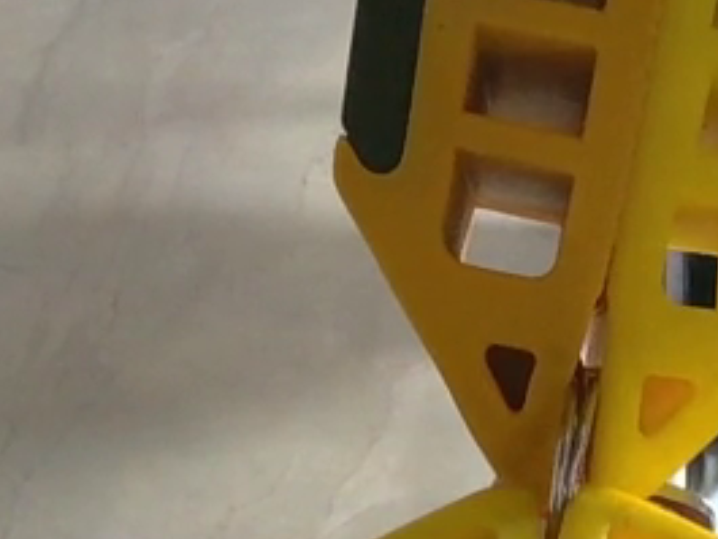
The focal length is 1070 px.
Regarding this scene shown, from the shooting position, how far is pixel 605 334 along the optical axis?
9.3cm

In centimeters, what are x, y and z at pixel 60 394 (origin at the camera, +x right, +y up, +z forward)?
(-12.5, -5.1, 49.0)

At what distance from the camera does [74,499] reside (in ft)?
1.494

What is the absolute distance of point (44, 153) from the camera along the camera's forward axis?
1.948 feet

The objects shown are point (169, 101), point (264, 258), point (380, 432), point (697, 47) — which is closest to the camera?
point (697, 47)

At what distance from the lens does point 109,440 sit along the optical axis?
472mm

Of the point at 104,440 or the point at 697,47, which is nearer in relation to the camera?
the point at 697,47

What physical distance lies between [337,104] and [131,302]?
167 mm

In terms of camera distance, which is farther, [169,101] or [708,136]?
[169,101]

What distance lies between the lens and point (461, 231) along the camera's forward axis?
0.098 m

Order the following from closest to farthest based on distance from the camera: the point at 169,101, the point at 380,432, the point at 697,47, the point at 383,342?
the point at 697,47
the point at 380,432
the point at 383,342
the point at 169,101

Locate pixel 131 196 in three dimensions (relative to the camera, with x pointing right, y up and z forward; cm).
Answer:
(-11.4, 3.9, 56.8)

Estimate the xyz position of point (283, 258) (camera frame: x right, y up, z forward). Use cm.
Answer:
(-3.5, 0.6, 53.5)

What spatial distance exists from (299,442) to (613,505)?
38.5cm

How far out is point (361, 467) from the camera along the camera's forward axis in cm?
45.5

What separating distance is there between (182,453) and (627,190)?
39.7 cm

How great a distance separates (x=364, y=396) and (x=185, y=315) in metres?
0.096

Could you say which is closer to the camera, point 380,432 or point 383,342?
point 380,432

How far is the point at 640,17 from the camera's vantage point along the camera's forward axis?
8.4cm

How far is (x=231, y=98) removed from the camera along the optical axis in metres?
0.618

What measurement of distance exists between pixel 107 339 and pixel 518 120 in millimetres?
432

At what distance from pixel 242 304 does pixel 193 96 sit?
0.160 m

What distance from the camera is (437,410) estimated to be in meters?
0.471
